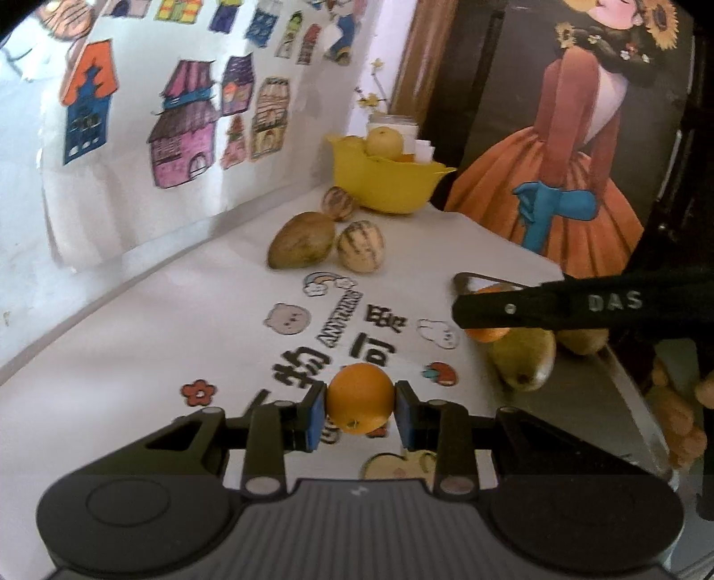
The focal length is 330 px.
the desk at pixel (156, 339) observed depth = 19.8 cm.
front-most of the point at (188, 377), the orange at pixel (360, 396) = The orange at pixel (360, 396).
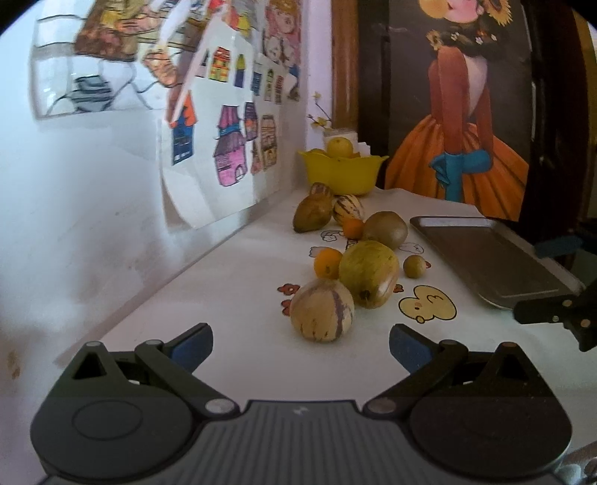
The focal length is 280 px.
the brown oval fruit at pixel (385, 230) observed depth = 34.3 cm.
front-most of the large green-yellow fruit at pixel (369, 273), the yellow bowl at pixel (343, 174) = The large green-yellow fruit.
